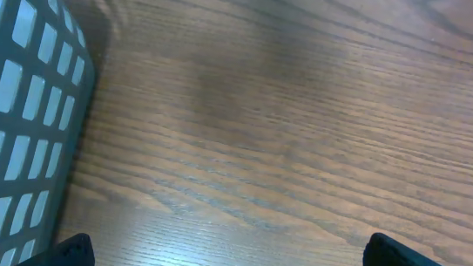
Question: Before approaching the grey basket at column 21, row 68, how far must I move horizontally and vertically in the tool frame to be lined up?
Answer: 11.0 centimeters left and 4.5 centimeters up

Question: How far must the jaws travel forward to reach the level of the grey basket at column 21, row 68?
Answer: 8.2 centimeters

